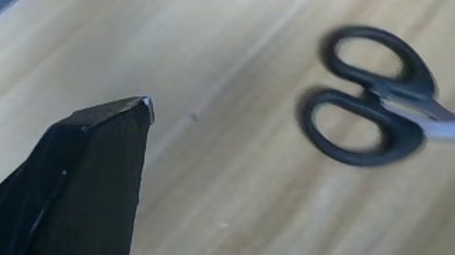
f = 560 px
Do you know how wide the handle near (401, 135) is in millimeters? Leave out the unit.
28
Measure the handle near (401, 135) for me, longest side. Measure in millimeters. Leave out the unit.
53
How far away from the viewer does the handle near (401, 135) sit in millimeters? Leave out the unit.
236
